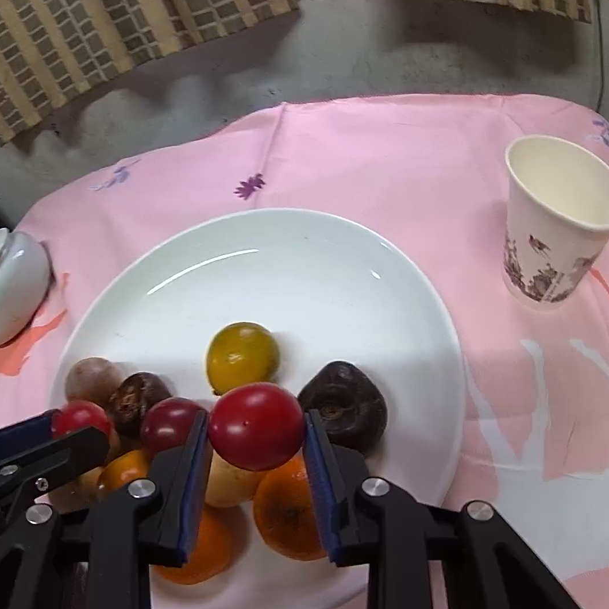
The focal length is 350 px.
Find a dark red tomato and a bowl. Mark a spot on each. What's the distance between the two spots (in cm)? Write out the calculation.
Dark red tomato: pixel (256, 422), depth ≈ 10.5 cm
Bowl: pixel (0, 285), depth ≈ 28.6 cm
Difference across the image ≈ 27.4 cm
Depth difference = 28.6 - 10.5 = 18.1 cm
Straight-line distance = √(difference across the image² + depth difference²) = √(27.4² + 18.1²) = 32.8 cm
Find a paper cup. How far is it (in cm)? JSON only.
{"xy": [552, 253], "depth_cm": 12.3}
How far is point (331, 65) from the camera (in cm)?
61.2
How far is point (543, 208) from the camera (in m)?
0.108
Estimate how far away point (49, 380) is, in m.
0.269
